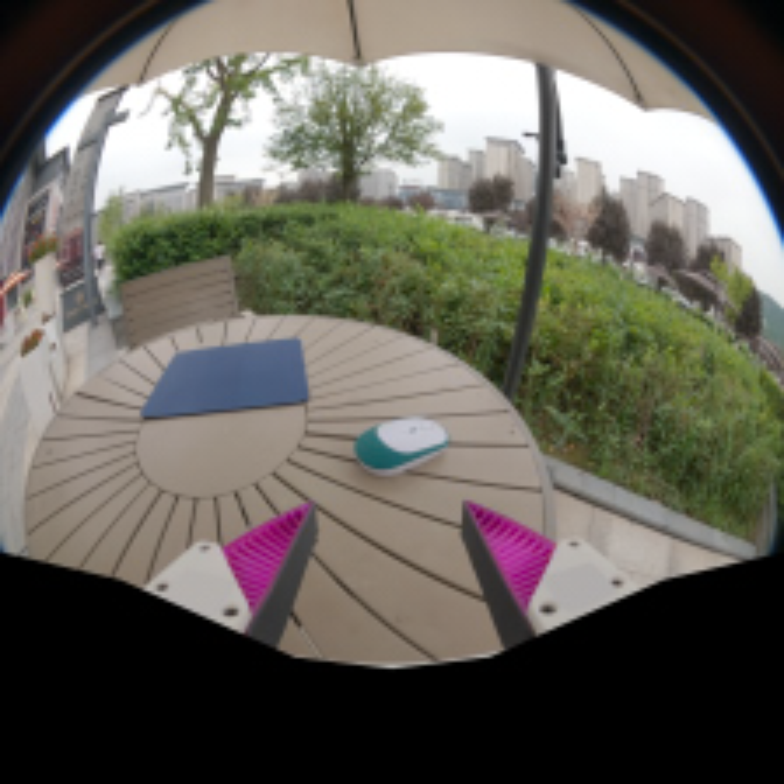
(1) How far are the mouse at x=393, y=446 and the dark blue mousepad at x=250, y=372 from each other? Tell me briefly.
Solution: Somewhere around 10.8 inches.
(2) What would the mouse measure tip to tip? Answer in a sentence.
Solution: I make the mouse about 3.8 inches.
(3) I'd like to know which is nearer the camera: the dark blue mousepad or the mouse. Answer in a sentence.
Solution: That would be the mouse.
